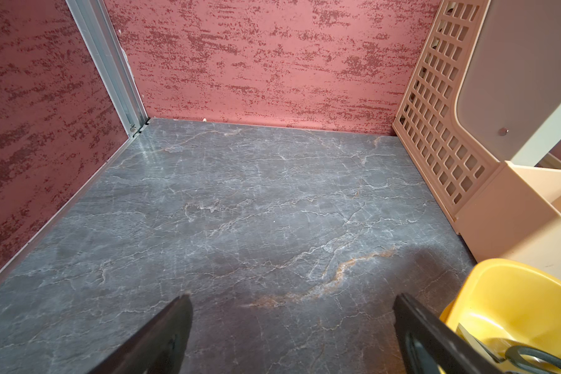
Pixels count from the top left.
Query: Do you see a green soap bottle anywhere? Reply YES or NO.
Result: NO
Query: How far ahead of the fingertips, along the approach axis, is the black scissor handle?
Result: around 0.027 metres
